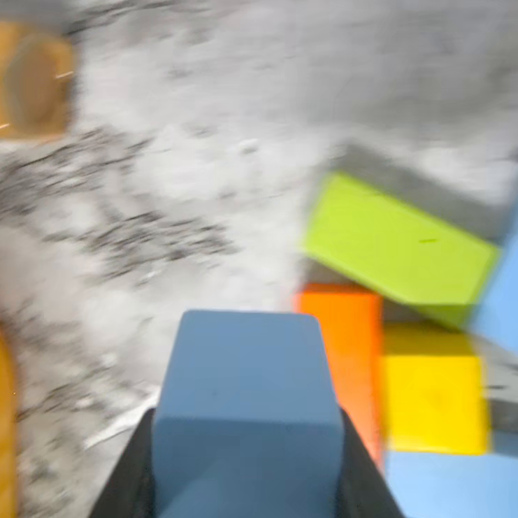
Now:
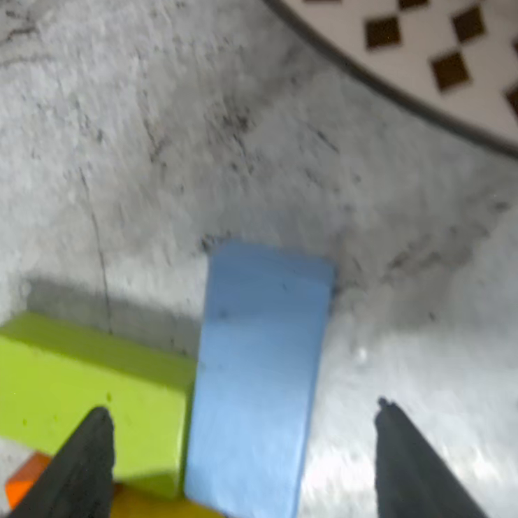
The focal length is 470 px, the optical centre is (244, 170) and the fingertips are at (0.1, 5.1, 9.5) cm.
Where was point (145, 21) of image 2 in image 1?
out of view
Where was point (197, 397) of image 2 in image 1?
[507, 256]
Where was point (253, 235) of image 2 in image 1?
out of view
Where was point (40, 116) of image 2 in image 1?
[401, 22]
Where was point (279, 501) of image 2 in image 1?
out of view
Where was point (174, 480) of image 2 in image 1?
[462, 314]
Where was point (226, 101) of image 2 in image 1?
out of view
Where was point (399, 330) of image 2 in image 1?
out of view
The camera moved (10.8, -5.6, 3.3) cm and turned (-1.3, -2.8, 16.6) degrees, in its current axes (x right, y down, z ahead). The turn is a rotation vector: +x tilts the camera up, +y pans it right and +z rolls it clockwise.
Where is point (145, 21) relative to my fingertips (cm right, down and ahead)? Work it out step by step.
In image 1: out of view, so can't triangulate
Estimated depth ≈ 12.5 cm
Right of the camera ≈ -2.7 cm
Down from the camera ≈ -3.7 cm
From the fingertips = (right, down, depth) − fingertips = (-2.7, -3.7, 12.5) − (0.1, 5.1, 9.5) = (-2.8, -8.8, 3.0) cm
Between the fingers? no
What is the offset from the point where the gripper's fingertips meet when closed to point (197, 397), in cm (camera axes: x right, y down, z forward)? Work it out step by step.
In image 1: (507, 256)
Lens distortion: small
Without the rotation = (507, 256) rotated by (1.3, 2.8, -16.6) degrees = (550, 163)
Parallax in x = 550 − 197 = 353 px
Pixels from centre = 550 − 244 = 306 px
Depth = (focal length × move right − pixels from centre × move ahead) ÷ parallax = (470 × 10.8 − 306 × 3.3) ÷ 353 = (5076 − 1009.8) ÷ 353 = 4066.2 ÷ 353 = 11.5 cm
Right of the camera ≈ -1.2 cm
Down from the camera ≈ 5.2 cm
From the fingertips = (right, down, depth) − fingertips = (-1.2, 5.2, 11.5) − (0.1, 5.1, 9.5) = (-1.3, 0.1, 2.0) cm
Between the fingers? no
